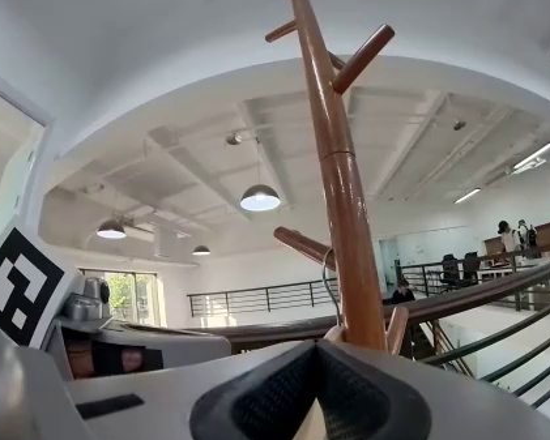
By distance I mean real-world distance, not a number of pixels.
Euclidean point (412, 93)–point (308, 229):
4.33 m
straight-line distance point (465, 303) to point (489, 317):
3.26 m
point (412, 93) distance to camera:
2.40 m
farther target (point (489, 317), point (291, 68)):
Point (489, 317)
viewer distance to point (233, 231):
6.32 m
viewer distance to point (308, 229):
5.87 m
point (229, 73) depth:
0.94 m
